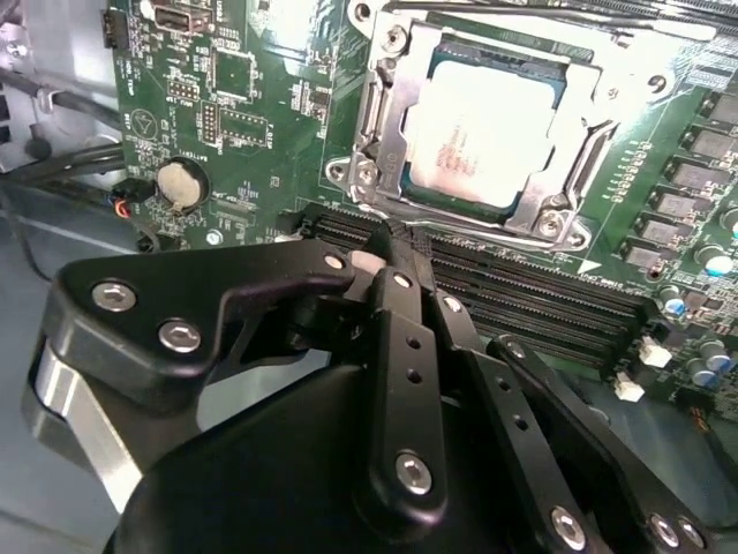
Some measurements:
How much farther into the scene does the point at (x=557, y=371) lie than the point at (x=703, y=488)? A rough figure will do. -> 4 centimetres.
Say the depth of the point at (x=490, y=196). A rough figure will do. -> 16 centimetres.
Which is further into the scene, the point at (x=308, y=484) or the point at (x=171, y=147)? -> The point at (x=171, y=147).
